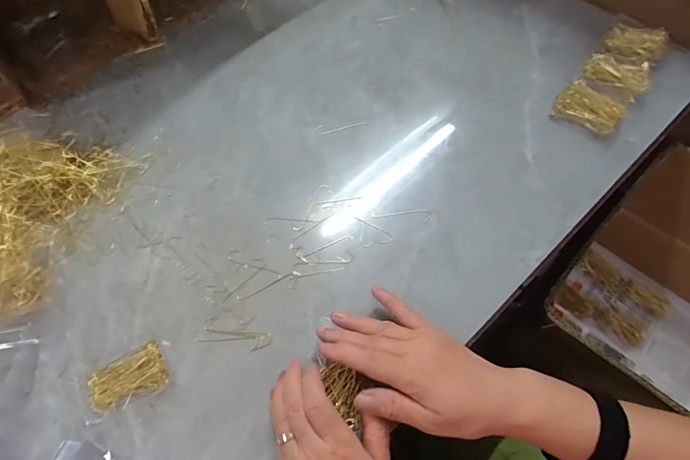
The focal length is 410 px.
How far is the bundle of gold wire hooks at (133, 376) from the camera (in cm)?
37.8
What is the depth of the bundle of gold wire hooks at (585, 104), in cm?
47.8
